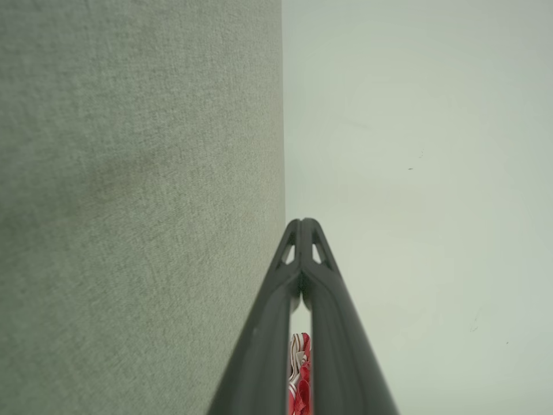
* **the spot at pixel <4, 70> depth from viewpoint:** 3 in
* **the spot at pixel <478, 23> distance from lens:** 15 in
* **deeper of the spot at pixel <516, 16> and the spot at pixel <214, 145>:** the spot at pixel <516, 16>
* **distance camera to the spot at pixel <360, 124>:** 19 in
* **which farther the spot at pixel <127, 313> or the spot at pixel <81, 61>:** the spot at pixel <127, 313>
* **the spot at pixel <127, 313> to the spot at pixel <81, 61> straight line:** 4 in
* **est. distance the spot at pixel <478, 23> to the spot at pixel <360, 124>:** 9 in
